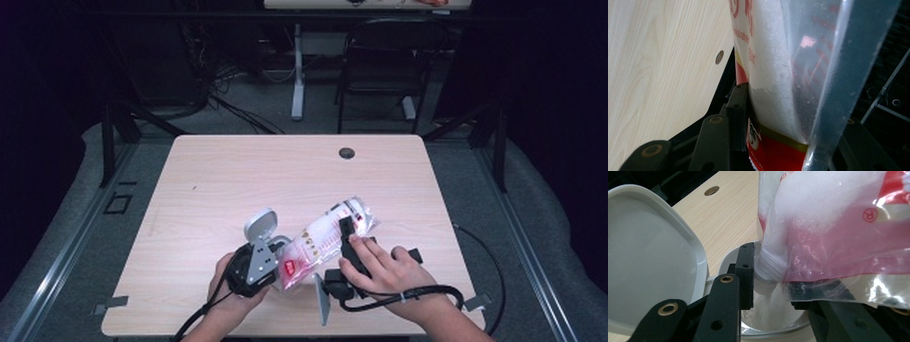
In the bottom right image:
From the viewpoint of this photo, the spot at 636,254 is 8.4 centimetres away.
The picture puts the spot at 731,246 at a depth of 29.2 centimetres.
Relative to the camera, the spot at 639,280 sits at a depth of 8.2 centimetres.
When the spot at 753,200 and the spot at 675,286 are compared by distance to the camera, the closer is the spot at 675,286.
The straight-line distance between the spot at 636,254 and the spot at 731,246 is 20.9 centimetres.
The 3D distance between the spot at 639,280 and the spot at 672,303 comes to 3.5 centimetres.
